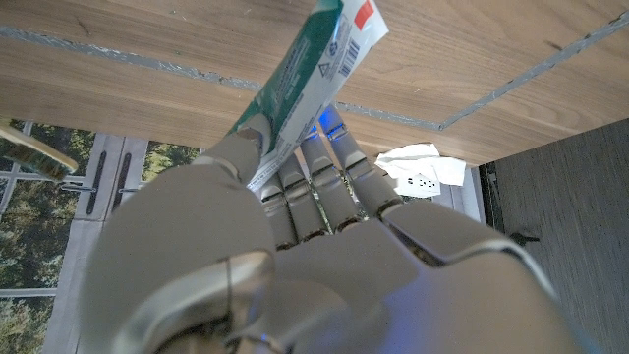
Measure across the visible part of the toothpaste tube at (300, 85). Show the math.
Real size ≈ 2.9 cm
Endpoints: (277, 67), (326, 106)
Apparent size = √((326 - 277)² + (106 - 67)²) = 63 px
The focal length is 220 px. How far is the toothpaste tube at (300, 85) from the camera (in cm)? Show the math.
Depth = focal length · real size / apparent size = 220 · 2.9 / 63 = 10.1 cm
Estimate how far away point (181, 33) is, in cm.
23.4
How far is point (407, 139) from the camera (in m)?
0.42
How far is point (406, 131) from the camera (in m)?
0.39
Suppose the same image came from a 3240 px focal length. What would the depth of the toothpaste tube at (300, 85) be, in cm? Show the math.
Depth = focal length · real size / apparent size = 3240 · 2.9 / 63 = 149.1 cm
